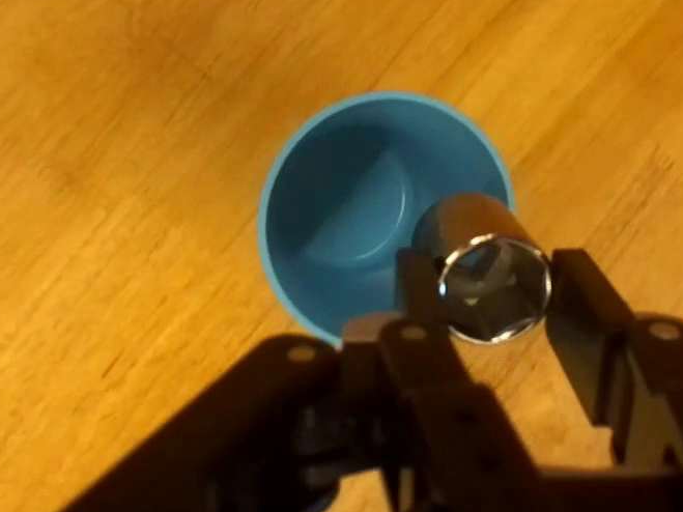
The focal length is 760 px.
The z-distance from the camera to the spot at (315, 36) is 283 millimetres.
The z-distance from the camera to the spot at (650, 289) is 320 millimetres.
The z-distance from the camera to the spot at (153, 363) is 295 millimetres.
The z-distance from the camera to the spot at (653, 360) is 118 millimetres.
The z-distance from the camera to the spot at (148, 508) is 89 millimetres.
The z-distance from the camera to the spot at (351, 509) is 318 millimetres.
